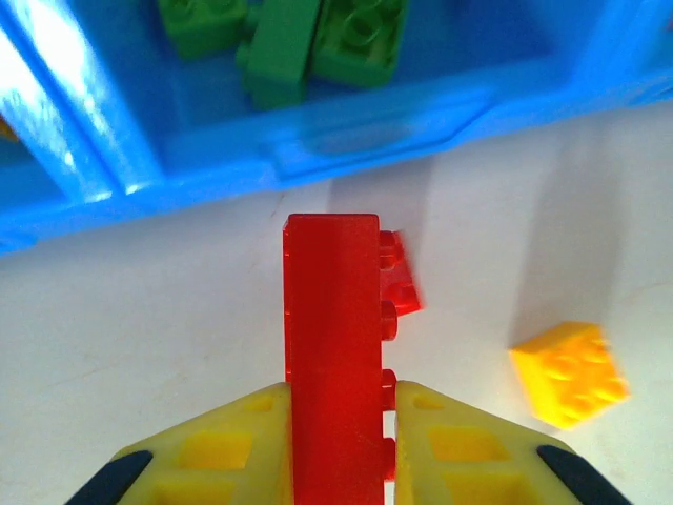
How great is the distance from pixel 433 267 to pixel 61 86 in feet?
0.465

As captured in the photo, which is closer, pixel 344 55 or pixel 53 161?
pixel 53 161

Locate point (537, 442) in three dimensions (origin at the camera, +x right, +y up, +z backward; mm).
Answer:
(32, -30, -65)

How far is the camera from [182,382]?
0.529ft

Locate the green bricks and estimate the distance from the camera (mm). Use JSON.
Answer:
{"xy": [358, 42], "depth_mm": 158}

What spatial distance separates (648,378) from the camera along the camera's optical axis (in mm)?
184

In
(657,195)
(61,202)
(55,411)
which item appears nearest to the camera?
(61,202)

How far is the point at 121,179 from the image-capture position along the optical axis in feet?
0.356

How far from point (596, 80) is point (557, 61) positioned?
1.3 cm

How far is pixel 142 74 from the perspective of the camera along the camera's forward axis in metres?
0.131

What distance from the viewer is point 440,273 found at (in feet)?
0.584

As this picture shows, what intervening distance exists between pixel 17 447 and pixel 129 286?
7.0 cm

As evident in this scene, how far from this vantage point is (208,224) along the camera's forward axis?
0.169 meters

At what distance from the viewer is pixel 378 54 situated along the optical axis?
0.527 ft

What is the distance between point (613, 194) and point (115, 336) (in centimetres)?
22.6

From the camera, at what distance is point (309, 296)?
3.31 inches

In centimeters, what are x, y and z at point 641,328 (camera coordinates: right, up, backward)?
(13.9, -3.5, -18.7)
